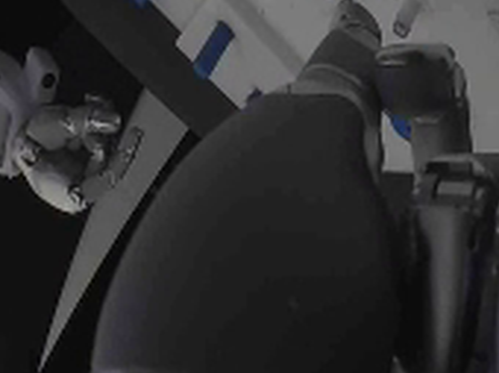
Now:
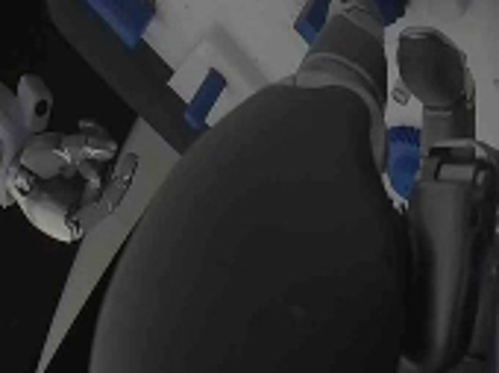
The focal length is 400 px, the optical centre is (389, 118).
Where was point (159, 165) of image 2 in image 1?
[164, 140]
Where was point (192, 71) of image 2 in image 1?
[199, 28]
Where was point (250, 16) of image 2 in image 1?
out of view
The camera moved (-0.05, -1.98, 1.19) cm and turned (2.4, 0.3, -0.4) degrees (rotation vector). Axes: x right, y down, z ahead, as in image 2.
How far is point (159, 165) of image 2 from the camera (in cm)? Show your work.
In image 1: (164, 140)
Lens distortion: too large to triangulate
Estimated depth ≈ 145.1 cm
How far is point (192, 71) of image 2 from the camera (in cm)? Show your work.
In image 1: (199, 28)
Lens distortion: too large to triangulate
Estimated depth ≈ 31.4 cm
